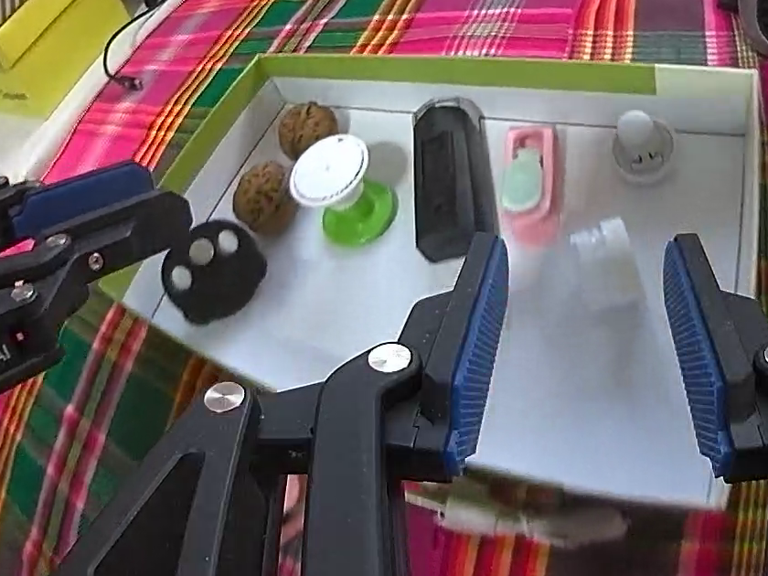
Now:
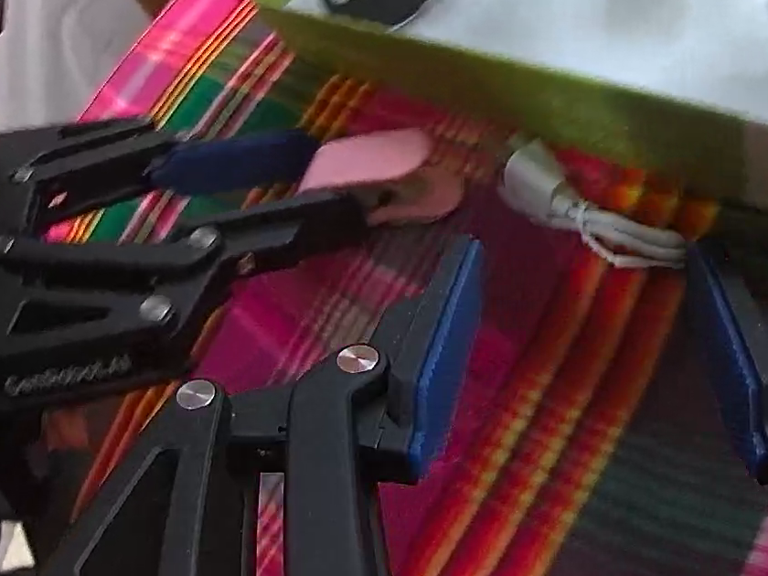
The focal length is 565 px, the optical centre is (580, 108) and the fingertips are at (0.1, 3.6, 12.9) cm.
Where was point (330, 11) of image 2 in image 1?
[171, 304]
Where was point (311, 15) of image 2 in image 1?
[154, 314]
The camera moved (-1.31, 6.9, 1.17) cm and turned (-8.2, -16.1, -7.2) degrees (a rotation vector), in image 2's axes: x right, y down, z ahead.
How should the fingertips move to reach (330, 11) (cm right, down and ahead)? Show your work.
Same point in image 1: (171, 304)
Lens distortion: too large to triangulate
Depth by eye ≈ 20.5 cm
Right of the camera ≈ -9.9 cm
Down from the camera ≈ -3.8 cm
Offset = (right, down, depth) − fingertips = (-9.9, -3.8, 20.5) − (0.1, 3.6, 12.9) = (-10.0, -7.4, 7.6) cm
If I closed now, would that point be between the fingertips? no
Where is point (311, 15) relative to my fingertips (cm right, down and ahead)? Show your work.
Same point in image 1: (154, 314)
Lens distortion: too large to triangulate
Depth by eye ≈ 17.7 cm
Right of the camera ≈ -9.3 cm
Down from the camera ≈ -3.2 cm
Offset = (right, down, depth) − fingertips = (-9.3, -3.2, 17.7) − (0.1, 3.6, 12.9) = (-9.4, -6.8, 4.8) cm
If I closed now, would that point be between the fingertips? no
